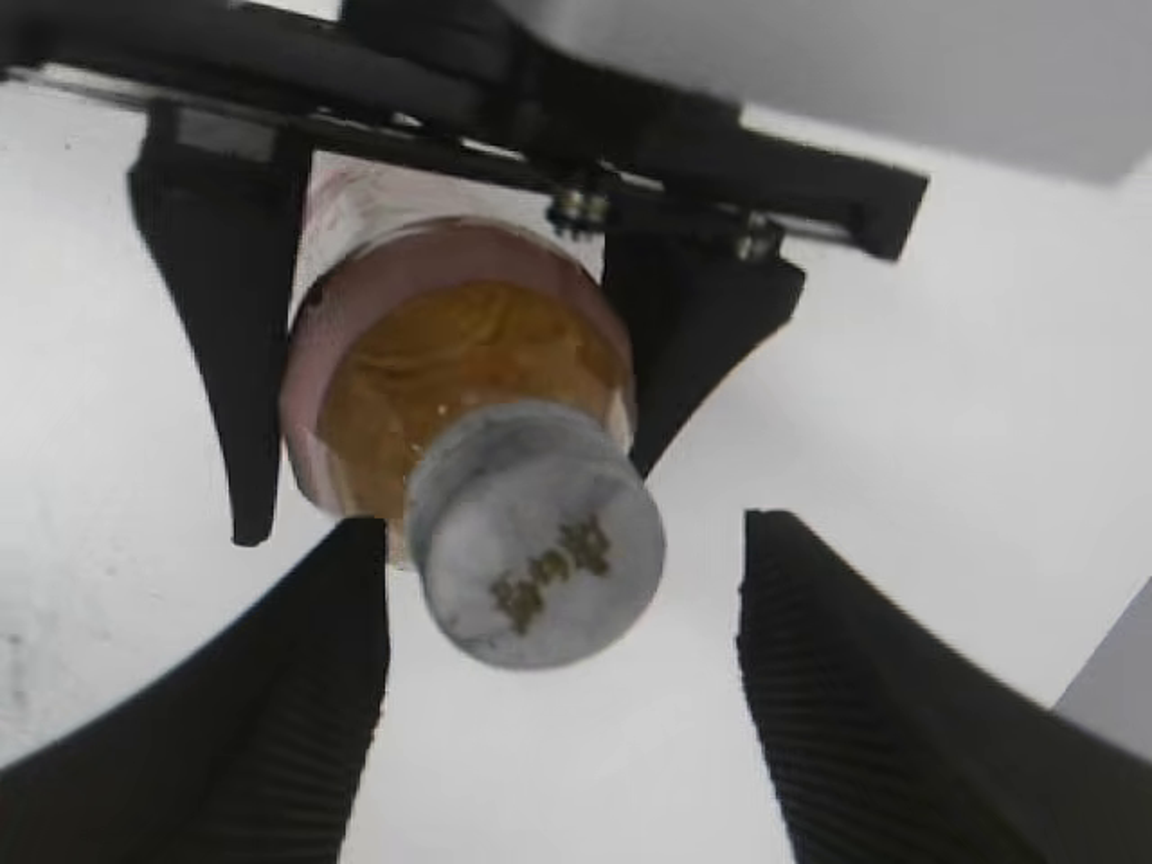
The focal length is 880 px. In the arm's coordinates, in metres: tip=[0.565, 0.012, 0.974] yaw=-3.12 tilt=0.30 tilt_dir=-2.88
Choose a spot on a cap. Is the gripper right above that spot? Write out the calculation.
Cap: at (535, 542)
Going straight down, the gripper lands at: (392, 277)
Error right in the picture ~ -0.011 m (measured in the arm's xy plane; from this camera angle, the point appears right of the landing spot)
Error up in the picture ~ 0.019 m (measured in the arm's xy plane; from this camera angle, the point appears below the landing spot)
Picture right, in the arm's axes = (cos(yaw), sin(yaw)) = (cos(-3.12), sin(-3.12)) = (-1.000, -0.022)
Picture up, in the arm's axes = (-sin(yaw), cos(yaw)) = (0.022, -1.000)
Move = error right * picture right + error up * picture up = -0.011 * (-1.000, -0.022) + 0.019 * (0.022, -1.000) = (0.011, -0.019) m
New position = tip + move = (0.565, 0.012) + (0.011, -0.019) = (0.576, -0.007) m
Distance to move = sqrt(0.011**2 + (-0.019)**2) = 0.022 m
Lined up (within 0.02 m)? 0.022 >= 0.02, so no
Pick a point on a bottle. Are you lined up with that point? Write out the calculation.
Bottle: at (452, 359)
Going straight down, the gripper lands at: (392, 277)
Error right in the picture ~ -0.012 m (measured in the arm's xy plane; from this camera angle, the point appears right of the landing spot)
Error up in the picture ~ 0.029 m (measured in the arm's xy plane; from this camera angle, the point appears below the landing spot)
Picture right, in the arm's axes = (cos(yaw), sin(yaw)) = (cos(-3.12), sin(-3.12)) = (-1.000, -0.022)
Picture up, in the arm's axes = (-sin(yaw), cos(yaw)) = (0.022, -1.000)
Move = error right * picture right + error up * picture up = -0.012 * (-1.000, -0.022) + 0.029 * (0.022, -1.000) = (0.013, -0.029) m
New position = tip + move = (0.565, 0.012) + (0.013, -0.029) = (0.578, -0.017) m
Distance to move = sqrt(0.013**2 + (-0.029)**2) = 0.032 m
Lined up (within 0.02 m)? 0.032 >= 0.02, so no
